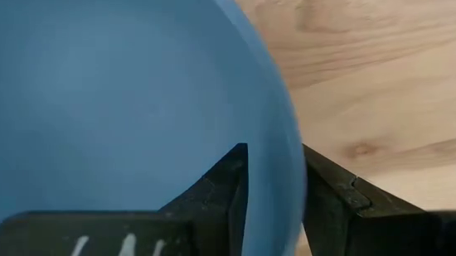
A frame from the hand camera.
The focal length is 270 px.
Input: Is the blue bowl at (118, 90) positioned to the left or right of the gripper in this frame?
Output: In the photo, the blue bowl at (118, 90) is found to the left of the gripper.
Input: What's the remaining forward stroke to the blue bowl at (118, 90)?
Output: In the pointing direction, the distance still to close between the jaws and the blue bowl at (118, 90) is 37 mm.
